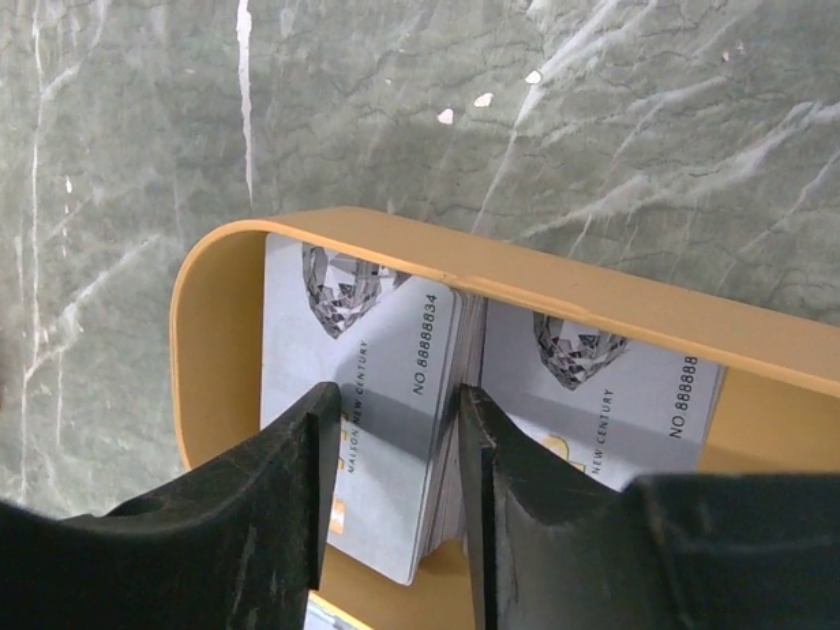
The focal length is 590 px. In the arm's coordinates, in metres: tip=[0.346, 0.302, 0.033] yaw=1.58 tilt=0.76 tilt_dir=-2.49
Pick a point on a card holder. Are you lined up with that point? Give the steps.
Card holder: at (809, 430)
Going straight down, the gripper lands at: (401, 398)
Gap right in the picture ≈ 0.088 m
Gap up in the picture ≈ 0.003 m
Picture right, in the arm's axes = (cos(yaw), sin(yaw)) = (cos(1.58), sin(1.58)) = (-0.009, 1.000)
Picture up, in the arm's axes = (-sin(yaw), cos(yaw)) = (-1.000, -0.009)
Move = gap right × picture right + gap up × picture up = 0.088 × (-0.009, 1.000) + 0.003 × (-1.000, -0.009) = (-0.004, 0.088) m
Target = tip + move = (0.346, 0.302) + (-0.004, 0.088) = (0.342, 0.390) m
Distance to move = √((-0.004)² + 0.088²) = 0.088 m
Lined up (within 0.02 m)? 0.088 ≥ 0.02, so no
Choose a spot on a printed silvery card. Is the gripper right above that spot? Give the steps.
Printed silvery card: at (607, 396)
Going straight down, the gripper lands at: (401, 398)
Gap right in the picture ≈ 0.047 m
Gap up in the picture ≈ 0.004 m
Picture right, in the arm's axes = (cos(yaw), sin(yaw)) = (cos(1.58), sin(1.58)) = (-0.009, 1.000)
Picture up, in the arm's axes = (-sin(yaw), cos(yaw)) = (-1.000, -0.009)
Move = gap right × picture right + gap up × picture up = 0.047 × (-0.009, 1.000) + 0.004 × (-1.000, -0.009) = (-0.004, 0.047) m
Target = tip + move = (0.346, 0.302) + (-0.004, 0.047) = (0.342, 0.349) m
Distance to move = √((-0.004)² + 0.047²) = 0.047 m
Lined up (within 0.02 m)? 0.047 ≥ 0.02, so no
